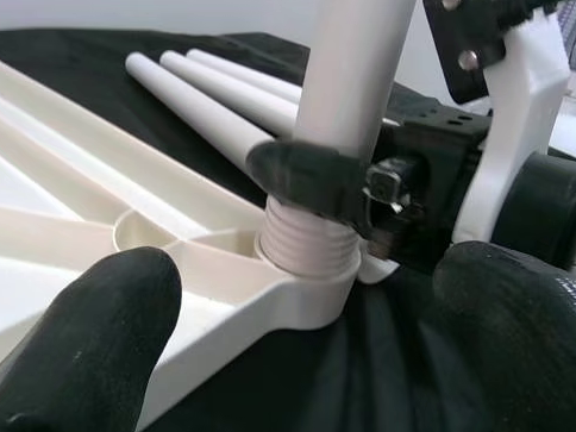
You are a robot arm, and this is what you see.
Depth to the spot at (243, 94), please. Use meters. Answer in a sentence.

In this image, the depth of the spot at (243, 94) is roughly 0.433 m.

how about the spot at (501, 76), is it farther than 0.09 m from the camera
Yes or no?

yes

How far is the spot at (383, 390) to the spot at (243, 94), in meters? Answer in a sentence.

Measured point to point, the spot at (383, 390) and the spot at (243, 94) are 0.301 m apart.

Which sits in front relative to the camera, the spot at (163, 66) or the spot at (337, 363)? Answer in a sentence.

Looking at the spot at (163, 66) and the spot at (337, 363), what sits nearer the lens is the spot at (337, 363).

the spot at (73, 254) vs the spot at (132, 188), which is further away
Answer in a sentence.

When the spot at (73, 254) and the spot at (132, 188) are compared by camera distance, the farther is the spot at (132, 188).

